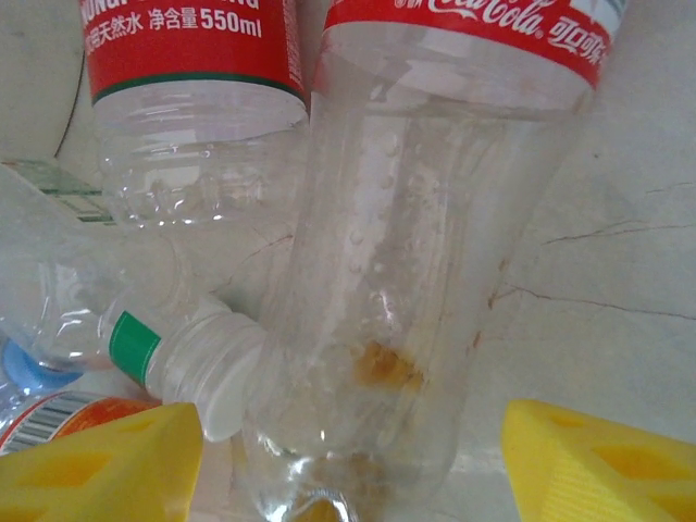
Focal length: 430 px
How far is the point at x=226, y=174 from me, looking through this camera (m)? 0.116
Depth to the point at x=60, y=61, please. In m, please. 0.194
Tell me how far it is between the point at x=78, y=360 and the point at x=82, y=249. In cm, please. 4.0
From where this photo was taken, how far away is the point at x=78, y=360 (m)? 0.153
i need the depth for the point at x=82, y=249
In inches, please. 6.0
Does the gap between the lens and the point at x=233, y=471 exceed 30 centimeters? No
